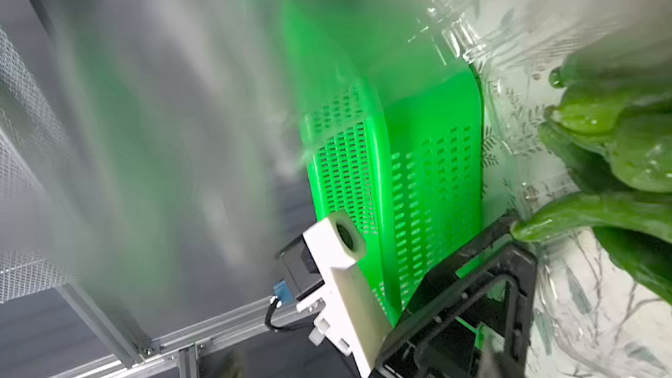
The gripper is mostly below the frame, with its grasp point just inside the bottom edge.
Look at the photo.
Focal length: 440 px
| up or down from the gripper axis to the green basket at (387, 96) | down |
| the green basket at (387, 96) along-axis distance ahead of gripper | 20 cm |
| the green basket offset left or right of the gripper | 1 cm to the right |
